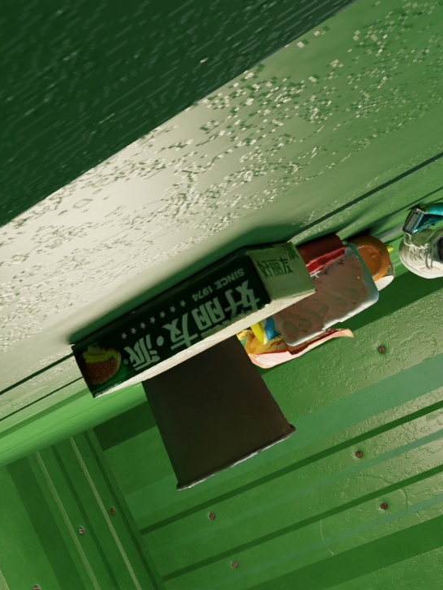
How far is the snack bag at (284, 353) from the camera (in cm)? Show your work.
Opposite edges: (238, 337), (354, 335)
Physical size ≈ 20.0 cm
Apparent size = √((354 - 238)² + (337 - 335)²) = 116 px
Focal length ≈ 750 px
Distance = focal length · physical size / apparent size = 750 · 20.0 / 116 = 129.3 cm
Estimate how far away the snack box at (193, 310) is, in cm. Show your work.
Opposite edges: (81, 374), (302, 257)
Physical size ≈ 26.0 cm
Apparent size = √((302 - 81)² + (374 - 257)²) = 250 px
Distance = focal length · physical size / apparent size = 750 · 26.0 / 250 = 78.0 cm
